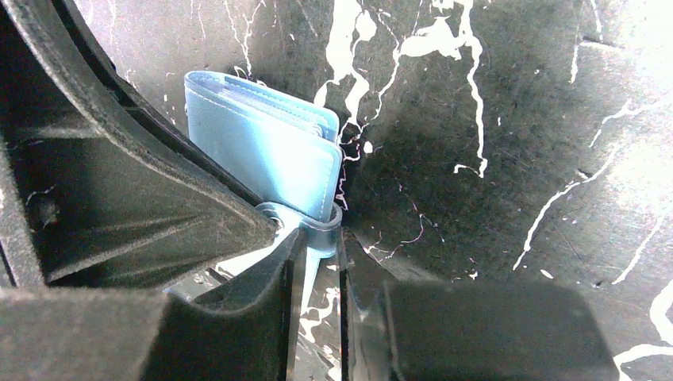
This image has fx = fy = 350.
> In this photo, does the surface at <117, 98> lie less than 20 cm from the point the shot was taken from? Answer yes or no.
Yes.
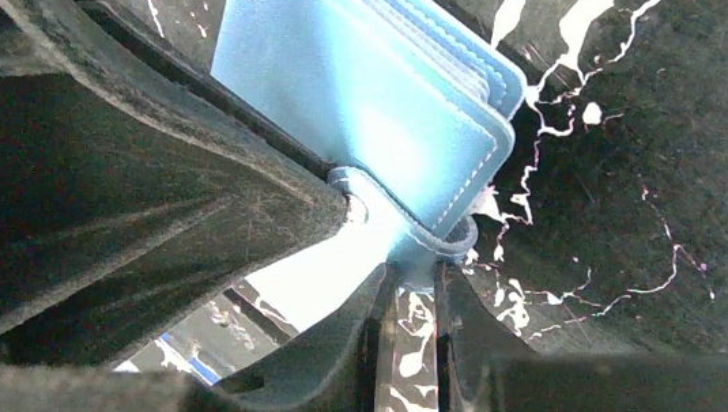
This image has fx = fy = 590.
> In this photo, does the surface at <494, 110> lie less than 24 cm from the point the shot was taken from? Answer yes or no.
Yes.
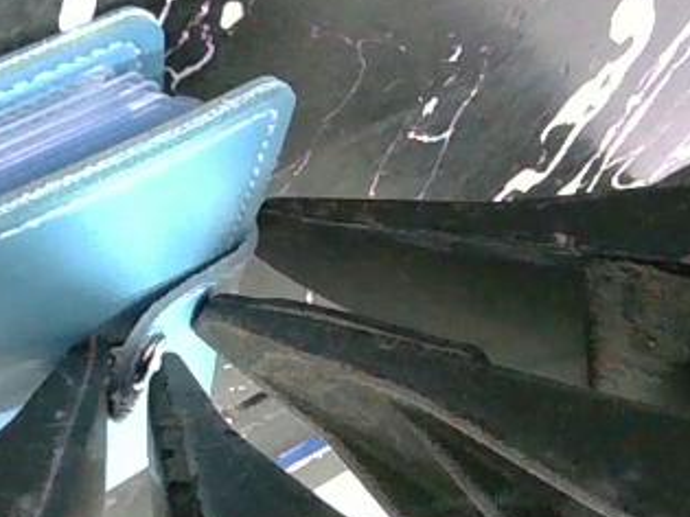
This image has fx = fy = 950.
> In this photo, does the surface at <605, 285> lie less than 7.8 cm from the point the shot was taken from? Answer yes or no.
No.
